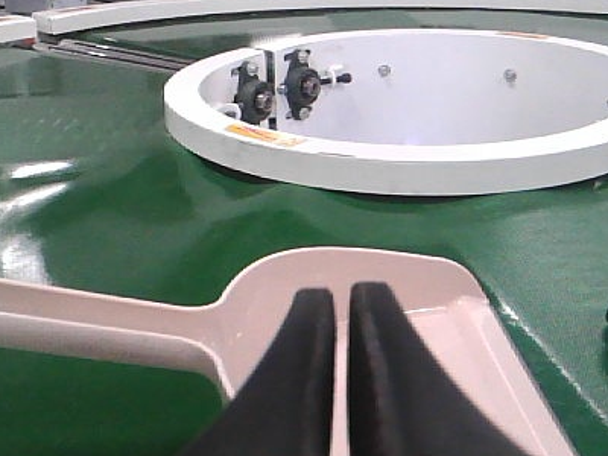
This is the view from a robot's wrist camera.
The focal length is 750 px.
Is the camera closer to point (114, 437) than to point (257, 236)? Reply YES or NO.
YES
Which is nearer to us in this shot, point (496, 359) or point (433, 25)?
Point (496, 359) is closer.
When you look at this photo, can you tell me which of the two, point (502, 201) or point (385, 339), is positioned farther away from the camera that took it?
Farther: point (502, 201)
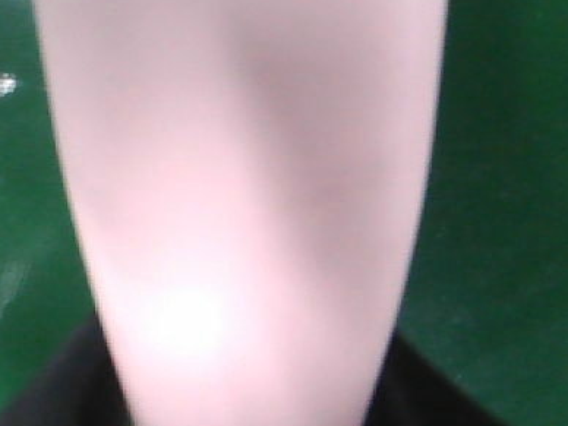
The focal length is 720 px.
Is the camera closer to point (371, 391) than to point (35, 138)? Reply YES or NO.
YES
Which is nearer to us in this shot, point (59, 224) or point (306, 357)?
Point (306, 357) is closer.
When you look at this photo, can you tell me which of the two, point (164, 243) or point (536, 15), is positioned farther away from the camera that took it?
Farther: point (536, 15)
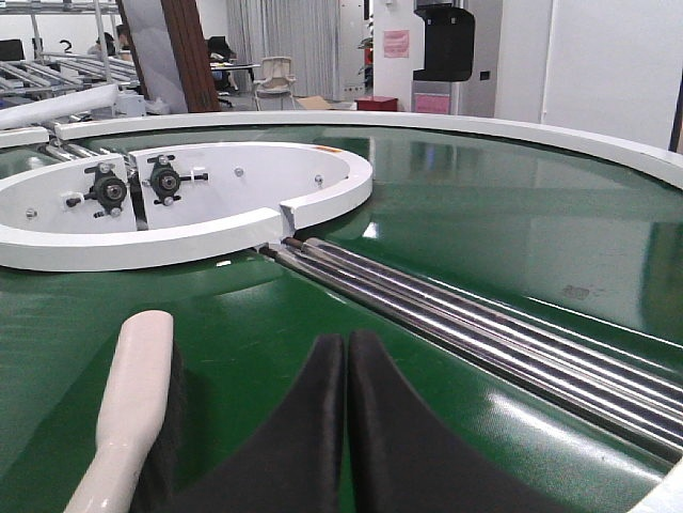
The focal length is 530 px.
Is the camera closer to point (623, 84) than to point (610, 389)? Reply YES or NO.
NO
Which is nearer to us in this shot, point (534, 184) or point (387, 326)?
Point (387, 326) is closer.
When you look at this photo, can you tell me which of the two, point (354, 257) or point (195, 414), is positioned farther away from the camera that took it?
Farther: point (354, 257)
